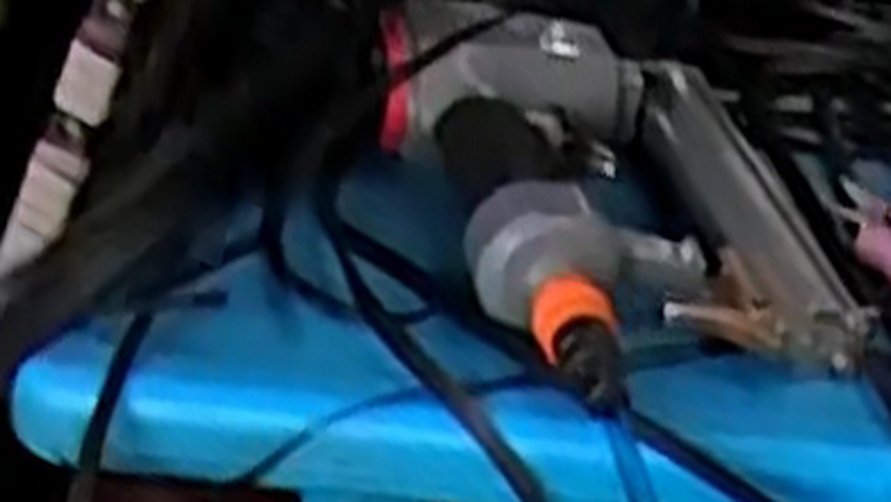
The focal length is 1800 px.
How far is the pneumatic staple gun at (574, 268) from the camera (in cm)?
70.7
